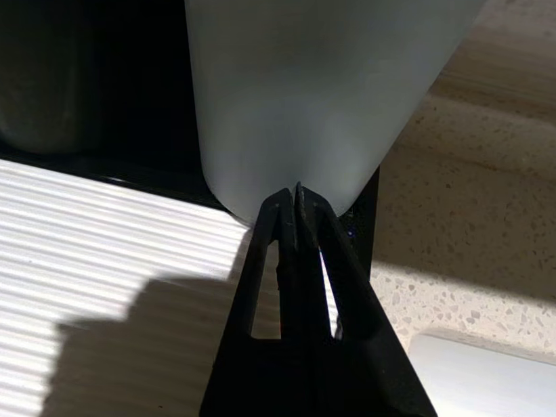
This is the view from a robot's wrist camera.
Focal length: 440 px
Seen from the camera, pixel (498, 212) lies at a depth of 9.7 inches.
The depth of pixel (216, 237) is 5.8 inches.
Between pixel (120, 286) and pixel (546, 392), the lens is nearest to pixel (120, 286).
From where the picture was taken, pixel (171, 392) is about 4.7 inches away.
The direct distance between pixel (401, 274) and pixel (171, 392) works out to 5.4 inches.
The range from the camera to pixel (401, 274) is 8.8 inches.
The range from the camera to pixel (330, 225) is 4.6 inches.
